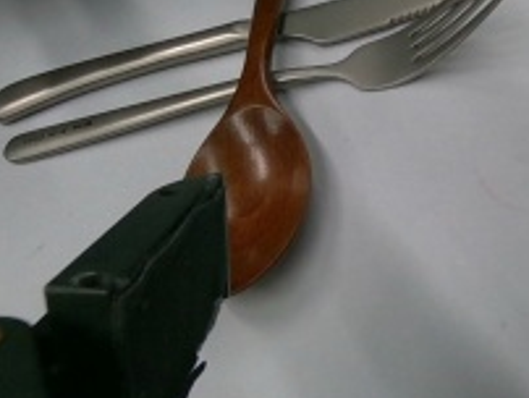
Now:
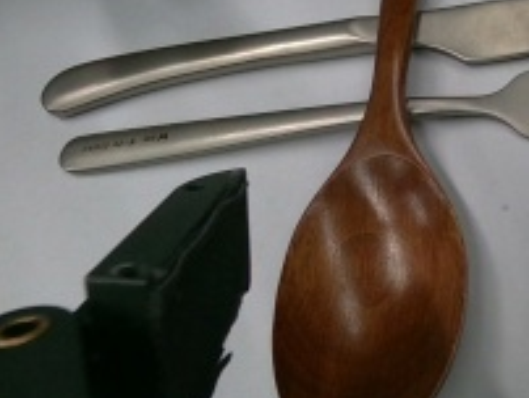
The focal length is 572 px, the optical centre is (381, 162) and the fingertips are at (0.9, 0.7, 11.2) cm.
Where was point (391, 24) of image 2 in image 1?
[260, 19]
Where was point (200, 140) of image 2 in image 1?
[118, 123]
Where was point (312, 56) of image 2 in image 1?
[204, 54]
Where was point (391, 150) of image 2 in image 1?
[258, 104]
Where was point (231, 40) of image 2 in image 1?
[141, 49]
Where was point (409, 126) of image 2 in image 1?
[275, 90]
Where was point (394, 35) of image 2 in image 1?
[261, 26]
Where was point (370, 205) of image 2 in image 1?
[245, 145]
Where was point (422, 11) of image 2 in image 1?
[287, 12]
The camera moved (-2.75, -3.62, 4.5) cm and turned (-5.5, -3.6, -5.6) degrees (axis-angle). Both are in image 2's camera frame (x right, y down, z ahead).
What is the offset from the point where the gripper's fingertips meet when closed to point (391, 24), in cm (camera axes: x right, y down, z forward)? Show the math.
Match in image 1: (260, 19)
Lens distortion: small
Without the rotation = (260, 19) rotated by (5.5, 3.6, 5.6) degrees = (311, -49)
Shift in x = 311 - 391 = -80 px
Pixels from centre = 311 - 381 = -70 px
Depth = (focal length * move right - pixels from centre * move ahead) / shift = (572 * (-2.75) - (-70) * 4.5) / (-80) = (-1573 - (-315)) / (-80) = -1258 / (-80) = 15.7 cm
Right of the camera = (x - centre x) * depth / focal length = (391 - 381) * 15.7 / 572 = 0.3 cm
Down from the camera = (y - centre y) * depth / focal length = (24 - 162) * 15.7 / 572 = -3.8 cm
From the fingertips = (right, down, depth) - fingertips = (0.3, -3.8, 15.7) - (0.9, 0.7, 11.2) = (-0.6, -4.5, 4.5) cm
Between the fingers? no
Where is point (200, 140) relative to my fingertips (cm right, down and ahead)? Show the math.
Match in image 1: (118, 123)
Lens distortion: small
Without the rotation = (118, 123) rotated by (5.5, 3.6, 5.6) degrees = (165, 46)
Shift in y = 46 - 140 = -94 px
Pixels from centre = 46 - 162 = -116 px
Depth = (focal length * move down - pixels from centre * move ahead) / shift = (572 * (-3.62) - (-116) * 4.5) / (-94) = (-2070.64 - (-522)) / (-94) = -1548.64 / (-94) = 16.5 cm
Right of the camera = (x - centre x) * depth / focal length = (200 - 381) * 16.5 / 572 = -5.2 cm
Down from the camera = (y - centre y) * depth / focal length = (140 - 162) * 16.5 / 572 = -0.6 cm
From the fingertips = (right, down, depth) - fingertips = (-5.2, -0.6, 16.5) - (0.9, 0.7, 11.2) = (-6.1, -1.3, 5.3) cm
Between the fingers? no
